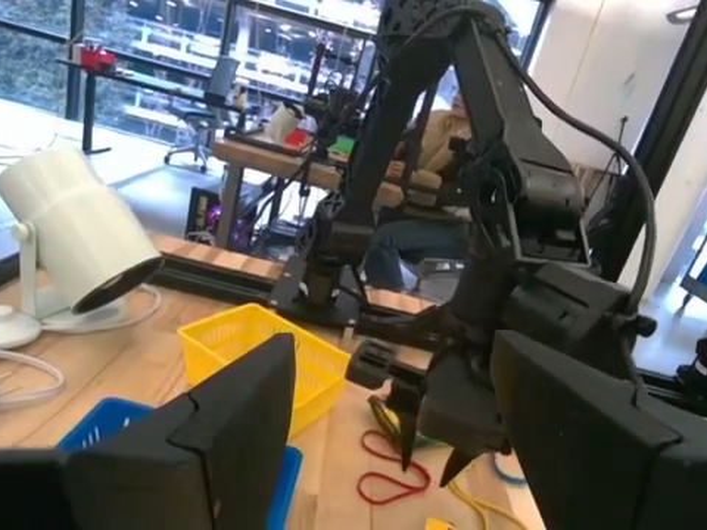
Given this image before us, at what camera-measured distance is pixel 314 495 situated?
1.270 ft

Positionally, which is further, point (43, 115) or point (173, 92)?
point (43, 115)

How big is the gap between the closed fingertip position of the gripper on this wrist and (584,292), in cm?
21.9

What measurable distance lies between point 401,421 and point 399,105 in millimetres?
331

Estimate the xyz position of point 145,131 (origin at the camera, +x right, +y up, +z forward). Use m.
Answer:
(-1.887, 1.205, 4.323)

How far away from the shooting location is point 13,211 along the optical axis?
0.484 m

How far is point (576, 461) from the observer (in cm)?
7.4

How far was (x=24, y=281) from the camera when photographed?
479 millimetres

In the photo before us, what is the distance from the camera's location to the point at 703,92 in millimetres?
548

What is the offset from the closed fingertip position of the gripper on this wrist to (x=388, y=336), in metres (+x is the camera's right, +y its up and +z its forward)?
(0.038, -0.080, 0.561)

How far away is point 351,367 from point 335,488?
0.345 ft

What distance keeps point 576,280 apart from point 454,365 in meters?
0.106

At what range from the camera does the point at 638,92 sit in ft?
12.265

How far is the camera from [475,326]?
1.145ft

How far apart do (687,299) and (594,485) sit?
16.411 feet

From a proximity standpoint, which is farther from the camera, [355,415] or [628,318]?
[355,415]

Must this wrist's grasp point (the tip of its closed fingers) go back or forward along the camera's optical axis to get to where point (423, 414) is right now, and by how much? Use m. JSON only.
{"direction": "forward", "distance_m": 0.221}

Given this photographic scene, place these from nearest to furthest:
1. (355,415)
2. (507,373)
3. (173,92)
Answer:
(507,373), (355,415), (173,92)

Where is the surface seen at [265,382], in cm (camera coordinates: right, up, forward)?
(-1.5, -2.0, 8.0)

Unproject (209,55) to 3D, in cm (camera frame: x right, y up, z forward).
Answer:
(-119.8, 175.0, 398.7)

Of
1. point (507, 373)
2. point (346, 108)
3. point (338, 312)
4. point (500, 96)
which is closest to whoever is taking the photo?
point (507, 373)

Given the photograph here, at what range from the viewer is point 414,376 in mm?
395

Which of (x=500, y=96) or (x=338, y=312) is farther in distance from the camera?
(x=338, y=312)

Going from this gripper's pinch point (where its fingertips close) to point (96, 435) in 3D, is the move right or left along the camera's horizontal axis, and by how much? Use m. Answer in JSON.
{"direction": "left", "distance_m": 0.193}

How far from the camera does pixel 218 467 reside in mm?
61

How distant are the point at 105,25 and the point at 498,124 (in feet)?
15.256

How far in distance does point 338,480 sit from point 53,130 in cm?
476.4
